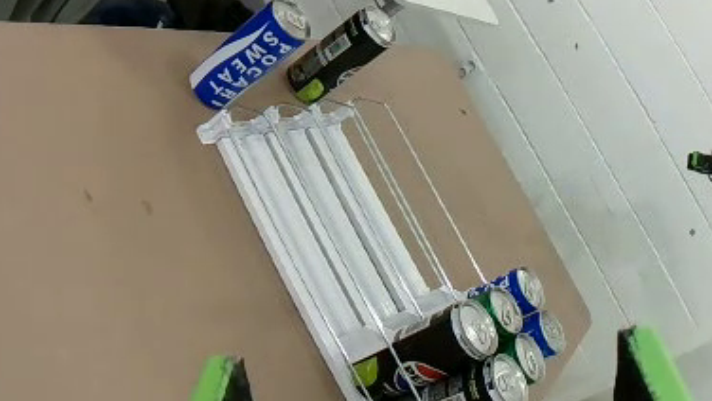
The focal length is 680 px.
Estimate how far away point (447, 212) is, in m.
0.973
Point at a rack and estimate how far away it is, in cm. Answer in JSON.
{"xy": [356, 260], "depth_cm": 72.9}
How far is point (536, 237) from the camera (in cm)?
119.7
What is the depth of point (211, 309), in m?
0.538
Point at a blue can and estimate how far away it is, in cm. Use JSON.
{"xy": [273, 33], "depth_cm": 62.0}
